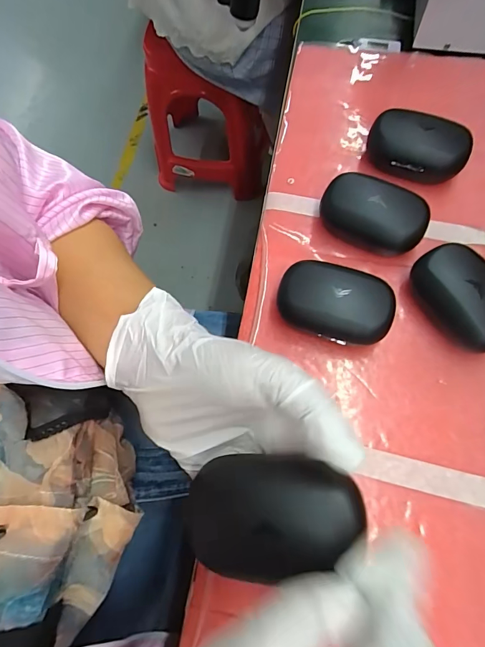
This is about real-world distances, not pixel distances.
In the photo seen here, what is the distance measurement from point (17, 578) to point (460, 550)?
10.05 inches

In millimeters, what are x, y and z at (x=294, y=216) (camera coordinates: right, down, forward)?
(47, -97, 343)

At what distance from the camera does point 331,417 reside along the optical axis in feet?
0.522

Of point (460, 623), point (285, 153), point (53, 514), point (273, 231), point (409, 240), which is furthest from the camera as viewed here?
point (285, 153)

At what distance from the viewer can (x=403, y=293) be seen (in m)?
0.314

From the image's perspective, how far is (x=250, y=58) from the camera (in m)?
0.853

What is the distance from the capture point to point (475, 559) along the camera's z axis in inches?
9.51

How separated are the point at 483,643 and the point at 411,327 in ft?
0.669

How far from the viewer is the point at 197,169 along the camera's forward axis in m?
1.232

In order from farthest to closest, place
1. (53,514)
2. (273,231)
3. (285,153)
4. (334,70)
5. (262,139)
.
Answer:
(262,139), (334,70), (285,153), (273,231), (53,514)

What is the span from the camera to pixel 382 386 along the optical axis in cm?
28.3

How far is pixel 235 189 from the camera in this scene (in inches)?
49.90

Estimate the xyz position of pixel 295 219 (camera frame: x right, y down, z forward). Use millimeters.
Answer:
(49, -95, 343)

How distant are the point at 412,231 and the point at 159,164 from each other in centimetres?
119.3

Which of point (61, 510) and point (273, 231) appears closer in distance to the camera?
point (61, 510)

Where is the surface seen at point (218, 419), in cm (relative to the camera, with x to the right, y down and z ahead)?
(-1.2, 4.9, 19.2)

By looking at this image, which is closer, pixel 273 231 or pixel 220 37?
pixel 273 231

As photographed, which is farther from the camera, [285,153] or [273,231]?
[285,153]

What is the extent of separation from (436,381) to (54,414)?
0.258 meters

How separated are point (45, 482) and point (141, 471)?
0.459ft

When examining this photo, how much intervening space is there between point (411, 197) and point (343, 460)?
9.19 inches

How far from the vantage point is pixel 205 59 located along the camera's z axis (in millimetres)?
866

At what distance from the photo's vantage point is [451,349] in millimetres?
291
